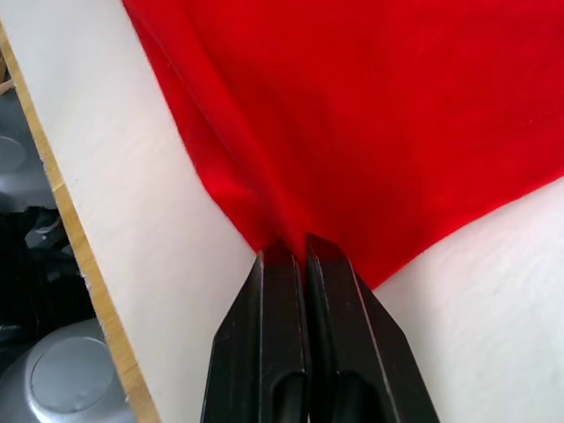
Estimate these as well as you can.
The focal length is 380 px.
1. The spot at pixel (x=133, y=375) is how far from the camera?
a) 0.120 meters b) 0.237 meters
a
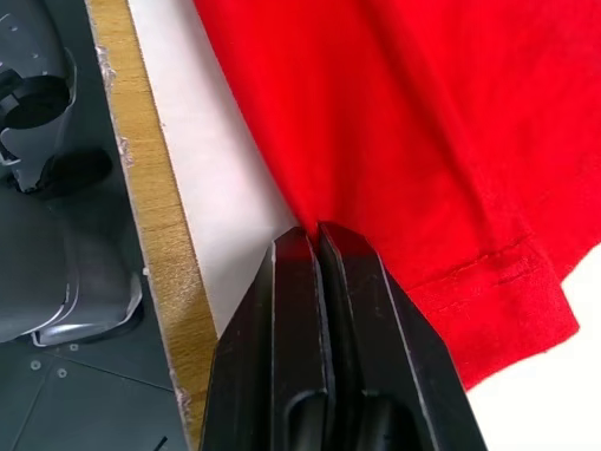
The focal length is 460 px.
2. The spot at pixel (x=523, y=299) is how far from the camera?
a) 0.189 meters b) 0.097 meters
b
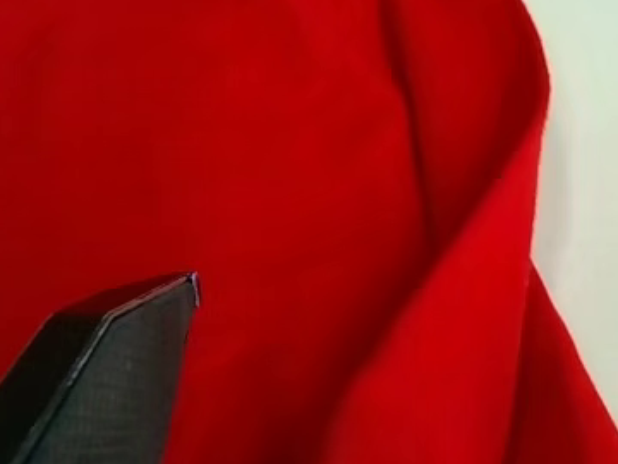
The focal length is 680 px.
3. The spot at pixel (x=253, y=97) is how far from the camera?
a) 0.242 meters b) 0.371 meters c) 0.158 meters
c
